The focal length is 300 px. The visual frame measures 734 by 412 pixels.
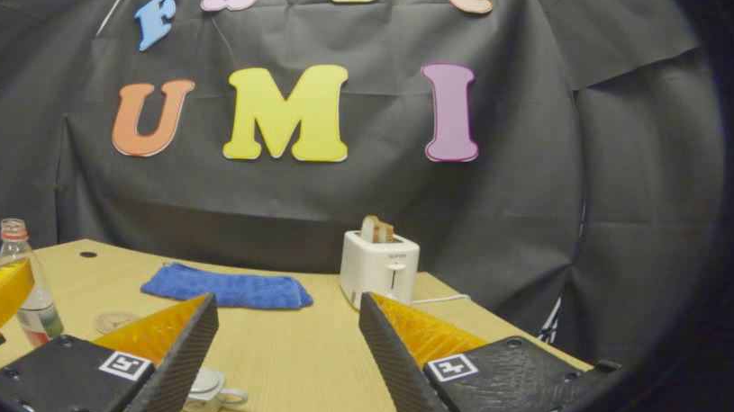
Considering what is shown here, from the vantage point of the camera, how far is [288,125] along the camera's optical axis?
2.446ft

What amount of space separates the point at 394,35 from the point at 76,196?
4.374 feet

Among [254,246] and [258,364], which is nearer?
[258,364]

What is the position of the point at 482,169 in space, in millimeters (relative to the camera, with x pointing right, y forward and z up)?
(327, 754, 102)

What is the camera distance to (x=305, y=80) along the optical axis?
2.430ft

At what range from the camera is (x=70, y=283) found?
343mm

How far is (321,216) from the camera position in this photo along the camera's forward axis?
75.6 cm

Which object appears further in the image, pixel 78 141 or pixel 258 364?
pixel 78 141

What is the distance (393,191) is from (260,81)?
52.9 cm

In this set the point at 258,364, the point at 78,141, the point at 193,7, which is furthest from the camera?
the point at 193,7

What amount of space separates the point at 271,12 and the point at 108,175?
872mm

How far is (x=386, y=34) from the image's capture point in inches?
29.23

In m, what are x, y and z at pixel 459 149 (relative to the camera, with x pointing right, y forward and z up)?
(0.254, 0.731, 0.159)

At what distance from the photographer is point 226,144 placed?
28.95 inches

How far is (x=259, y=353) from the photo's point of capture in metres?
0.366

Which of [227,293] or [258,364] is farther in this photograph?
[227,293]

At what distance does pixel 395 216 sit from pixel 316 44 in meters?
0.626

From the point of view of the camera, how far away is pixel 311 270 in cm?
78.3

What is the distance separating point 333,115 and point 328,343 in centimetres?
62.8

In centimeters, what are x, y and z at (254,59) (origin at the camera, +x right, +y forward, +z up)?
(-32.7, 72.6, 51.1)

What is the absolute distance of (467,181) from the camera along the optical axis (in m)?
0.761

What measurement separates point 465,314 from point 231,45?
3.555 ft

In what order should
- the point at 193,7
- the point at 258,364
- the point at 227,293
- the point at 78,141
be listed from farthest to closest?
the point at 193,7 → the point at 78,141 → the point at 227,293 → the point at 258,364
